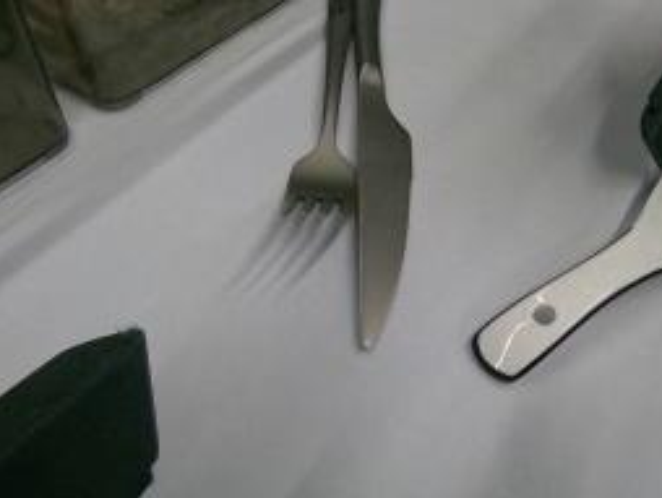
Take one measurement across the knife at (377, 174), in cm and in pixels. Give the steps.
Real size ≈ 1.8 cm
Opposite edges: (357, 174), (409, 174)
Size in the image = 409 - 357 = 52 px
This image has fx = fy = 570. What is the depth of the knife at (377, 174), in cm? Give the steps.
Depth = focal length * real size / size in the image = 570 * 1.8 / 52 = 19.7 cm
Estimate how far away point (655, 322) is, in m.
0.170
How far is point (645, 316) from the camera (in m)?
0.171
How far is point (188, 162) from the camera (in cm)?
19.5
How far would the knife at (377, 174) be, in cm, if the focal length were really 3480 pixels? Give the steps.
Depth = focal length * real size / size in the image = 3480 * 1.8 / 52 = 120.5 cm
